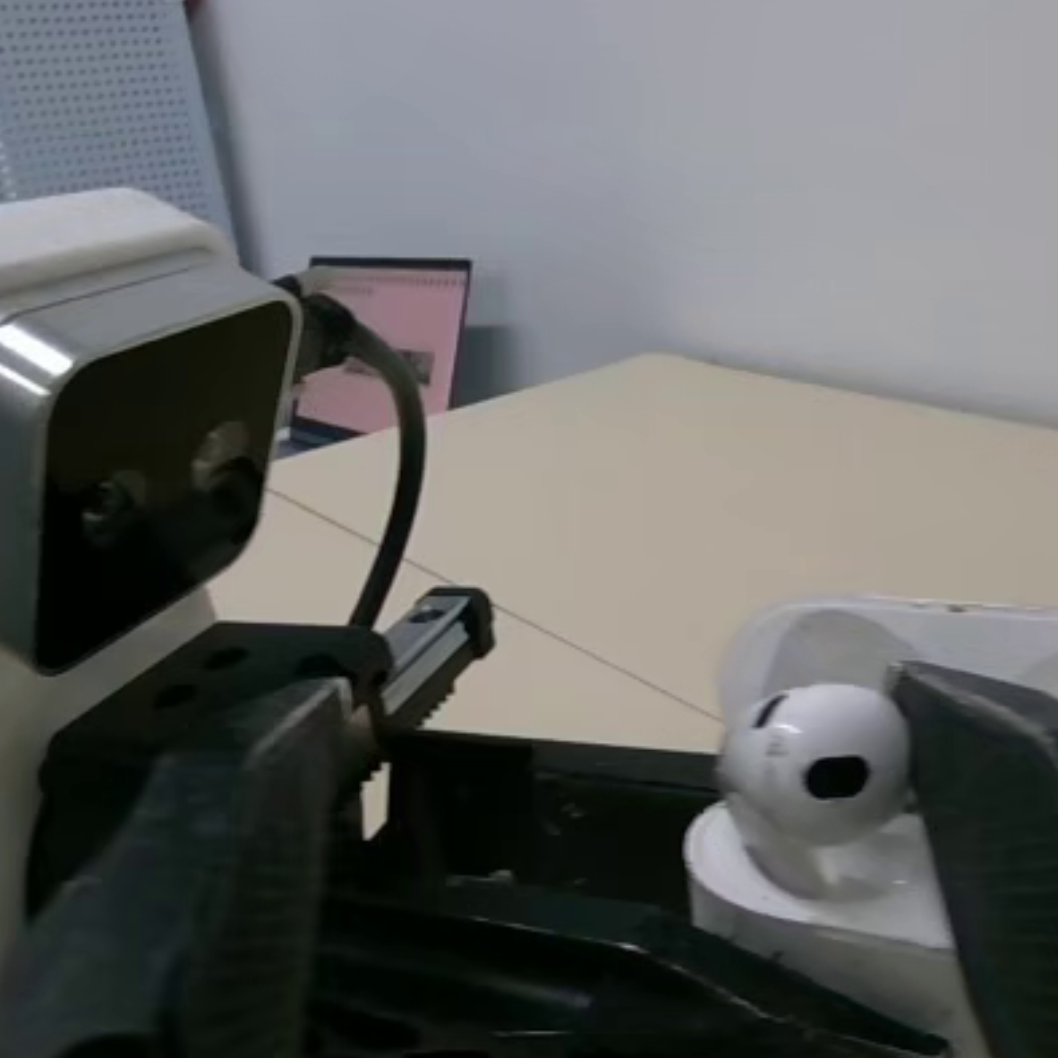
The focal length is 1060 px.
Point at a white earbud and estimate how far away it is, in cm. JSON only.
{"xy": [814, 761], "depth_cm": 9.7}
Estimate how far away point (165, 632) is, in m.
0.152
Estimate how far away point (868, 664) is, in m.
0.110
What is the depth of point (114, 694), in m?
0.144
